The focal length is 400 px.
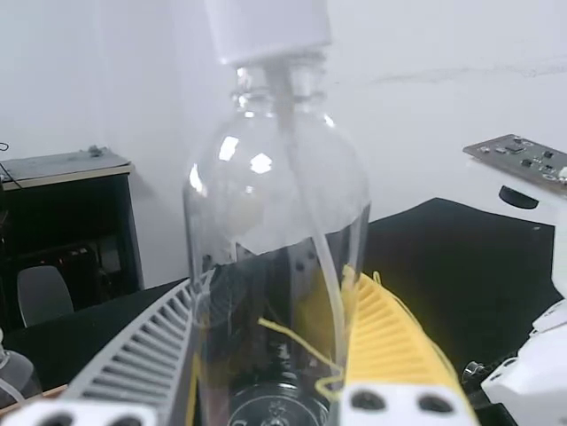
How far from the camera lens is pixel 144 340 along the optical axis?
0.092 meters

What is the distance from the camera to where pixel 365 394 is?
0.074 metres

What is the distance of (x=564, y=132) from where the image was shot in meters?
0.351

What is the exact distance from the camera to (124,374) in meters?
0.083

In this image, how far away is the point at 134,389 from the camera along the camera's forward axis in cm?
8.0

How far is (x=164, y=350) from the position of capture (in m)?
0.090

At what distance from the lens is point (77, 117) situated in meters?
1.234

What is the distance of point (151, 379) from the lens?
3.27 inches

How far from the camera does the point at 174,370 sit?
0.282 ft
